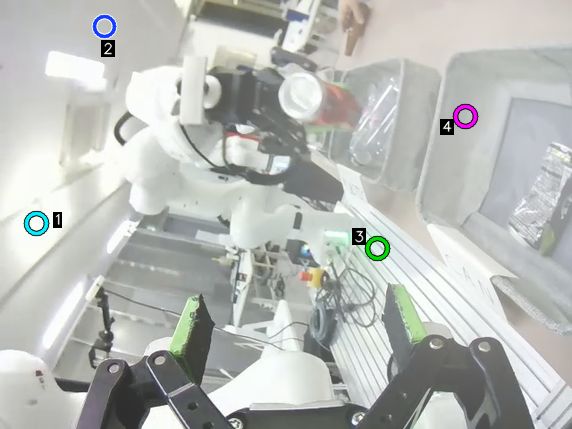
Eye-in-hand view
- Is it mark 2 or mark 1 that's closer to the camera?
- Mark 1
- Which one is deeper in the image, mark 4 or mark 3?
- Mark 3
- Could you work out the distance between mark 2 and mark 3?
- Around 322.2 cm
